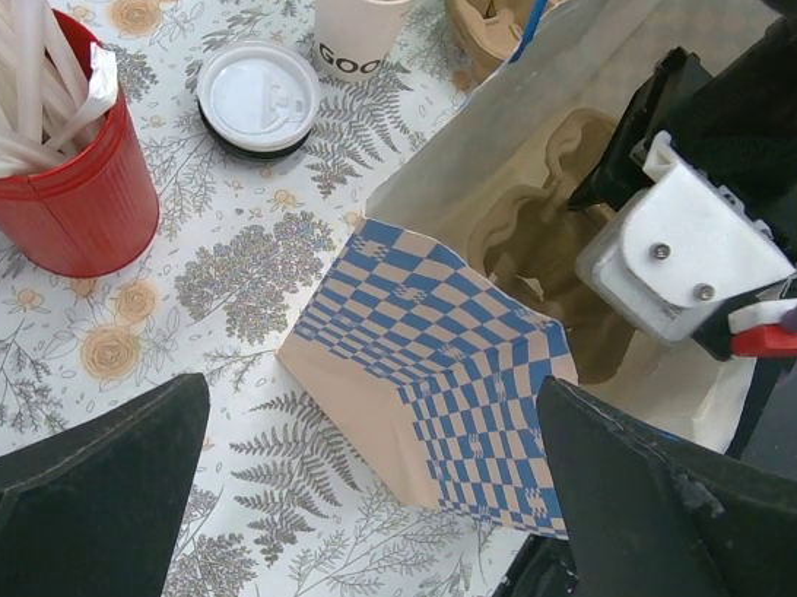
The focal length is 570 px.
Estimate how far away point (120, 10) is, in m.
0.48
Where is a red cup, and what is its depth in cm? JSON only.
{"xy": [83, 219], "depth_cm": 33.7}
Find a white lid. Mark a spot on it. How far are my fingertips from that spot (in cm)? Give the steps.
Where the fingertips would meet: pixel (373, 390), depth: about 14.9 cm
White lid: pixel (259, 92), depth: about 45.3 cm
Ahead = object depth - fingertip depth = 45.3 - 14.9 = 30.4 cm
Right of the fingertips: about -9.3 cm
Down from the fingertips: about -19.9 cm
Straight-line distance = sqrt(ahead^2 + right^2 + down^2) = sqrt(30.4^2 + (-9.3)^2 + (-19.9)^2) = 37.5 cm
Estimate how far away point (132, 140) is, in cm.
33.4
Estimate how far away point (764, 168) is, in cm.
21.6
